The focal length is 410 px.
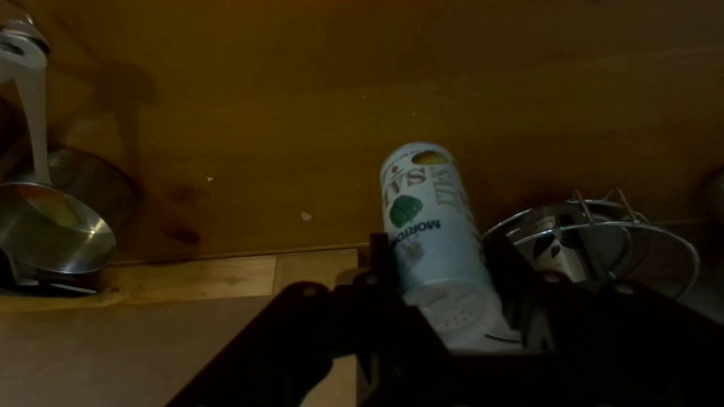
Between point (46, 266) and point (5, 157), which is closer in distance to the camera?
point (5, 157)

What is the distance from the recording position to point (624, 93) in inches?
9.53

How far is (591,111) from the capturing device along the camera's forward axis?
0.826 feet

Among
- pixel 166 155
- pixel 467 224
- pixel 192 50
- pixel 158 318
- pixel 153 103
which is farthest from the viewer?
pixel 158 318

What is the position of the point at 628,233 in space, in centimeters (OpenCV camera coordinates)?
(20.0, 2.1, 31.6)

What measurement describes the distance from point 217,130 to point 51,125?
0.352 feet

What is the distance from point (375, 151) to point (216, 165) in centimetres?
11.2

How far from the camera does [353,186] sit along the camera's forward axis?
11.95 inches

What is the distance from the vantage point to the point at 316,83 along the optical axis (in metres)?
0.241

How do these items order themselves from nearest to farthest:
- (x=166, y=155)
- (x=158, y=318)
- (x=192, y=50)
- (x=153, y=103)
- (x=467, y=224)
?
1. (x=467, y=224)
2. (x=192, y=50)
3. (x=153, y=103)
4. (x=166, y=155)
5. (x=158, y=318)

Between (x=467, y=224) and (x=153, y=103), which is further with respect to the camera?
(x=153, y=103)

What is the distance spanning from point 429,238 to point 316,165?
15.4cm

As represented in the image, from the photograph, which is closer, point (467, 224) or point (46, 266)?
point (467, 224)

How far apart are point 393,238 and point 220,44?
0.487 feet

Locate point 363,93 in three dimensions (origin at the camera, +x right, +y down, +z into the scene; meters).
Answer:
(-0.001, -0.067, 0.245)

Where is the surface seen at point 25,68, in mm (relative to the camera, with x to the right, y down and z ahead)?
(-161, -65, 198)

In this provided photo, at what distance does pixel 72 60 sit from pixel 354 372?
0.852 ft

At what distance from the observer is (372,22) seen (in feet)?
0.703

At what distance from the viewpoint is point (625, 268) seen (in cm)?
34.9

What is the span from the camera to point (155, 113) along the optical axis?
0.260 meters

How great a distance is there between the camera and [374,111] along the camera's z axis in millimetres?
255

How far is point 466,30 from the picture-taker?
0.217 metres

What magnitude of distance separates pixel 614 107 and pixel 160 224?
0.339 metres
